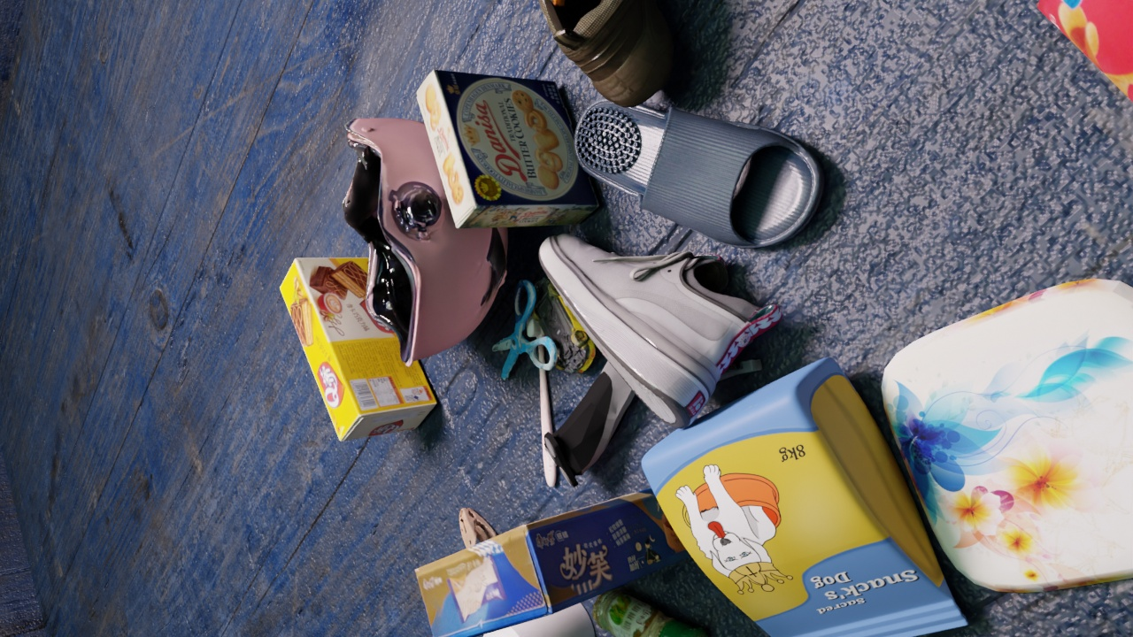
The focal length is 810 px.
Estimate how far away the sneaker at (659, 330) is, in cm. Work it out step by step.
Opposite edges: (545, 238), (716, 386)
True size parallel to the image plane ~ 19.8 cm
Apparent size = sqrt((716 - 545)**2 + (386 - 238)**2) = 226 px
Depth = focal length * true size / apparent size = 810 * 19.8 / 226 = 71.0 cm
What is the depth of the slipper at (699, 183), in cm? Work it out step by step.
Opposite edges: (574, 147), (819, 202)
True size parallel to the image plane ~ 21.3 cm
Apparent size = sqrt((819 - 574)**2 + (202 - 147)**2) = 251 px
Depth = focal length * true size / apparent size = 810 * 21.3 / 251 = 68.7 cm
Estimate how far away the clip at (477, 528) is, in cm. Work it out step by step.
Opposite edges: (466, 507), (481, 542)
True size parallel to the image plane ~ 4.3 cm
Apparent size = sqrt((481 - 466)**2 + (542 - 507)**2) = 38 px
Depth = focal length * true size / apparent size = 810 * 4.3 / 38 = 91.7 cm
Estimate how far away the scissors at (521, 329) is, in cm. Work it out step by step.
Opposite edges: (521, 280), (548, 370)
True size parallel to the image plane ~ 9.9 cm
Apparent size = sqrt((548 - 521)**2 + (370 - 280)**2) = 94 px
Depth = focal length * true size / apparent size = 810 * 9.9 / 94 = 85.3 cm
